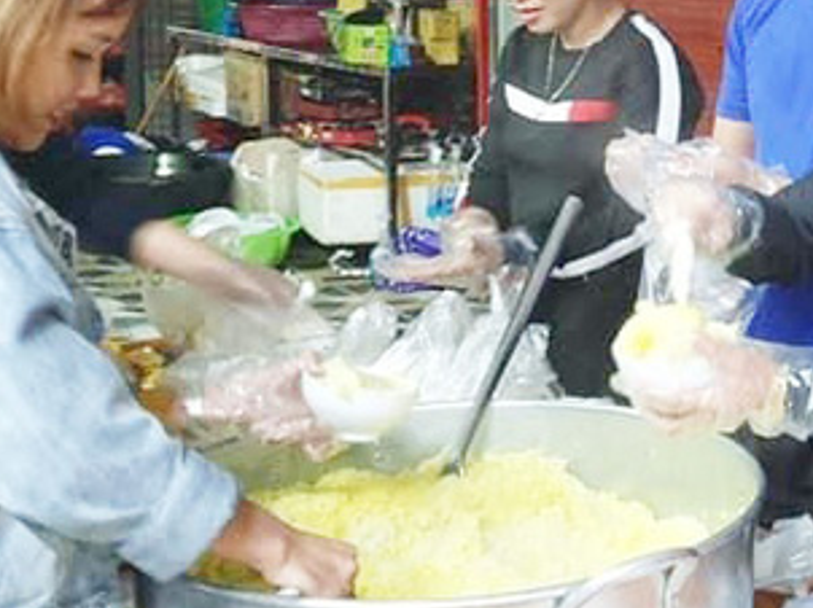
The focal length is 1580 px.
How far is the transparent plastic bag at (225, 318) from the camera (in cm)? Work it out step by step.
Edges: (146, 315), (326, 319)
Real size ≈ 19.7 cm
Size in pixels = √((326 − 146)² + (319 − 315)²) = 180 px
Depth = focal length × real size / size in pixels = 1580 × 19.7 / 180 = 172.9 cm
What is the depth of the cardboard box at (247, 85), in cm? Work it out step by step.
Edges: (245, 51), (249, 128)
Real size ≈ 37.4 cm
Size in pixels = √((249 − 245)² + (128 − 51)²) = 77 px
Depth = focal length × real size / size in pixels = 1580 × 37.4 / 77 = 767.4 cm
